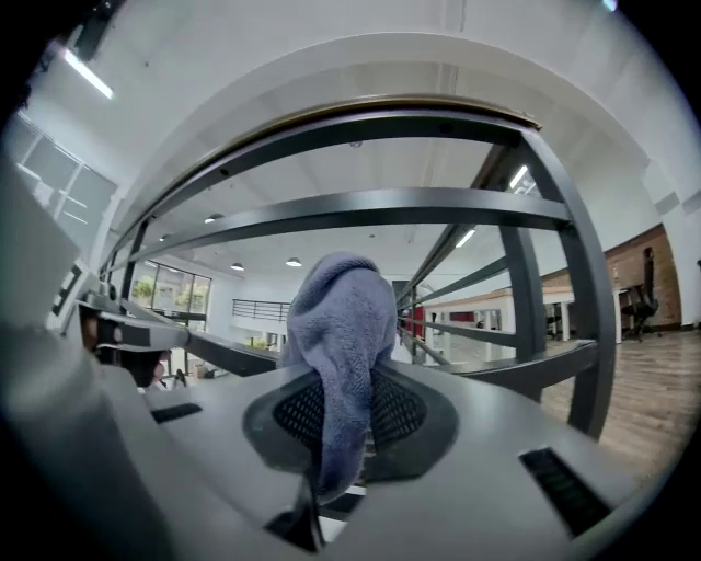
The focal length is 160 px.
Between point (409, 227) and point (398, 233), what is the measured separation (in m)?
0.605

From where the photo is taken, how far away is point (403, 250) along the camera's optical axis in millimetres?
6596

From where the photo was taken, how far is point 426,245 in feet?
20.933

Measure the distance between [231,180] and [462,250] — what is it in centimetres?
807.4

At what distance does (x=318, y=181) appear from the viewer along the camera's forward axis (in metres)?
3.784

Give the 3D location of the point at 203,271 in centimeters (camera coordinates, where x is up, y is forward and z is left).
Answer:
(24.2, 620.5, 686.6)

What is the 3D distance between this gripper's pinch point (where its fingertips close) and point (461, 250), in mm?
7403

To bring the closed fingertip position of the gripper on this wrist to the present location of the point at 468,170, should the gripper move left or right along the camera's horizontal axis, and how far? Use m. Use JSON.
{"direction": "right", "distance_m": 2.496}

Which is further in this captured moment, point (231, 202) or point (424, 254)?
point (424, 254)

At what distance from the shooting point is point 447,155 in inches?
99.23

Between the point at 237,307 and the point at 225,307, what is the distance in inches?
24.40

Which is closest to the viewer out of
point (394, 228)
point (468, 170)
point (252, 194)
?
point (468, 170)

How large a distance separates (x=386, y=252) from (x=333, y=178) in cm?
384.9

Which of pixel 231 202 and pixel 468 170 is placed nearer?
pixel 468 170

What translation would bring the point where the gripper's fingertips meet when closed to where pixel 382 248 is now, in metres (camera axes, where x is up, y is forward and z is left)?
(1.236, 6.705, -1.333)

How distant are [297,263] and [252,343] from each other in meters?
6.955

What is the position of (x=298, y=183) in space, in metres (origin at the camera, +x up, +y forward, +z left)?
(2.367, 3.805, 1.340)

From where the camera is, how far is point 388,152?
9.255 ft

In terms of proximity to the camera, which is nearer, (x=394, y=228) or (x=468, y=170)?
(x=468, y=170)

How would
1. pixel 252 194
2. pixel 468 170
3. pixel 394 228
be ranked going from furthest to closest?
pixel 394 228 → pixel 252 194 → pixel 468 170

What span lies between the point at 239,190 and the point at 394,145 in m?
4.036

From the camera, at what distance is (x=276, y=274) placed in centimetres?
764.7

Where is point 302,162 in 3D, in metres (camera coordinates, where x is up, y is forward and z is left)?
(2.515, 3.176, 1.066)

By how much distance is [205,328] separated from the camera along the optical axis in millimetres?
6136

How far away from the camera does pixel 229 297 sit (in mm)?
7499

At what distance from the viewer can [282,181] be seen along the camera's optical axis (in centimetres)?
367.5
